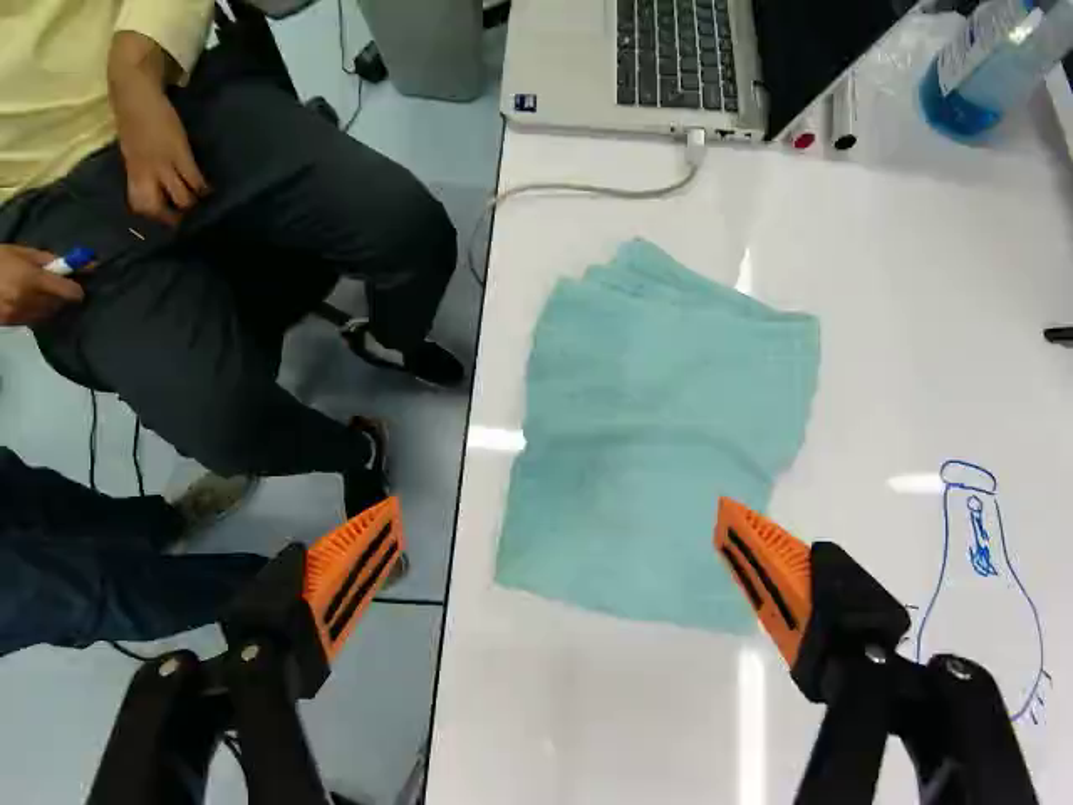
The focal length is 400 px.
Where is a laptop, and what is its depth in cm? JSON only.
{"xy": [671, 59], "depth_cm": 34.6}
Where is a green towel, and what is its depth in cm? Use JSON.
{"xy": [663, 420], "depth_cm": 25.6}
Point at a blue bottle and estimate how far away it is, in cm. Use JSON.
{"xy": [969, 84], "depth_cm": 31.4}
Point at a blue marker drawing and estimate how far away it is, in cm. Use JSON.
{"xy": [979, 517], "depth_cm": 27.0}
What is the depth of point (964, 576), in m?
0.260
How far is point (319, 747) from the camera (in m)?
0.892
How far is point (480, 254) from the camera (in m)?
1.171
